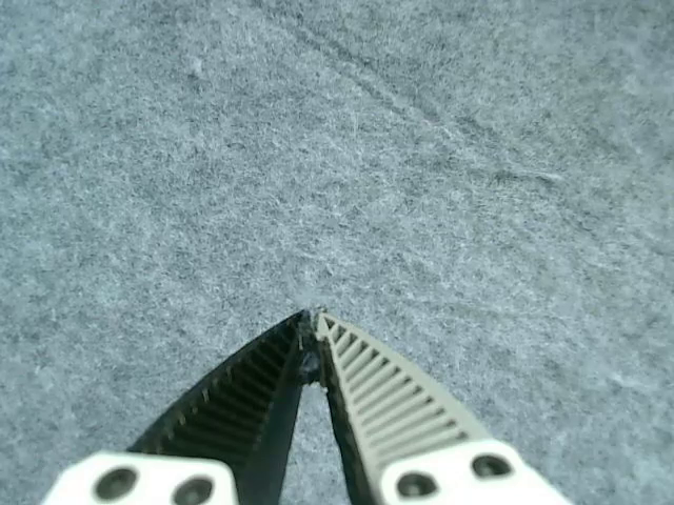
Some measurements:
| distance from the surface at (274, 104) to the surface at (335, 48) | 2.8 centimetres |
| the surface at (448, 126) range from camera | 16.4 centimetres |
| viewer distance to the surface at (55, 133) | 16.3 centimetres |
| point-to-point distance the surface at (21, 469)–the surface at (189, 200) | 11.0 centimetres |
| the surface at (335, 48) z distance from camera | 16.3 centimetres |
| the surface at (189, 200) camera range | 16.4 centimetres |
| camera-to-surface at (21, 469) distance | 16.3 centimetres |
| the surface at (274, 104) depth estimate | 16.4 centimetres |
